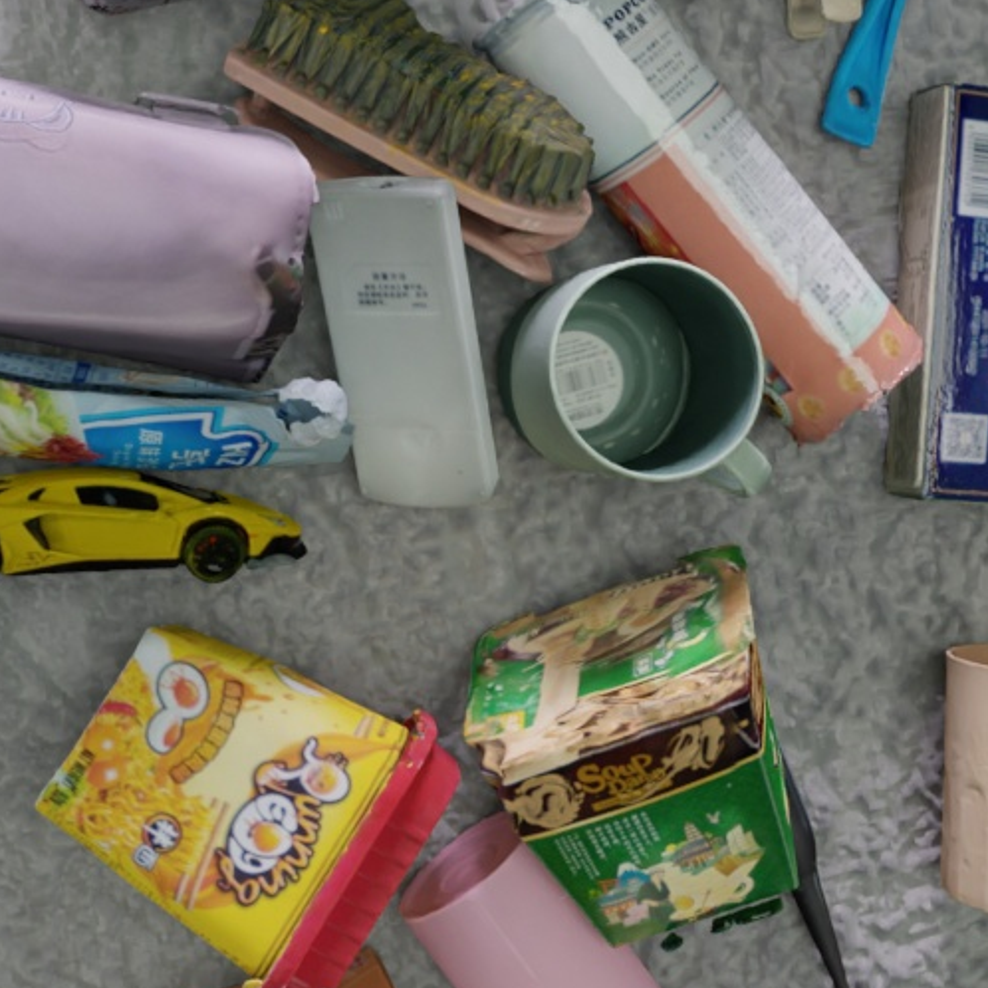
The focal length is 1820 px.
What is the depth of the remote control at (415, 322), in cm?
69.9
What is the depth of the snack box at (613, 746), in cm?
71.4
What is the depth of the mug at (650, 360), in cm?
71.7
